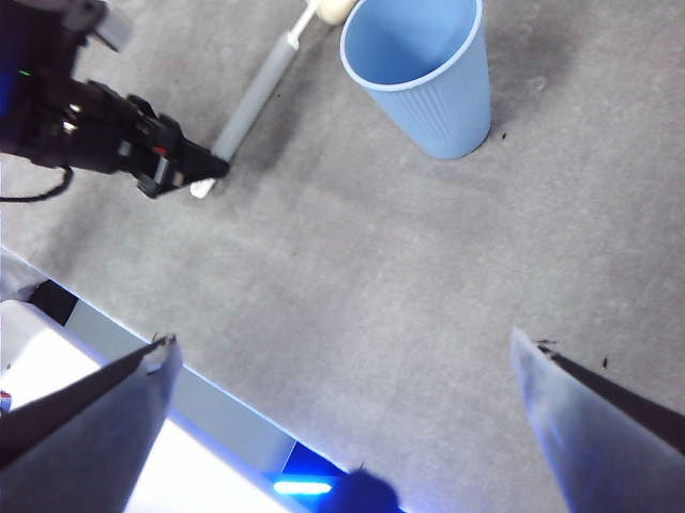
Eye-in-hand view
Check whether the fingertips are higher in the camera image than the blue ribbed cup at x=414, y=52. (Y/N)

N.

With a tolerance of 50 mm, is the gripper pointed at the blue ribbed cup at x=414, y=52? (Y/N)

N.

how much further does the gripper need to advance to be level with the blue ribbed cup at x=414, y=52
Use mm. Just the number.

239

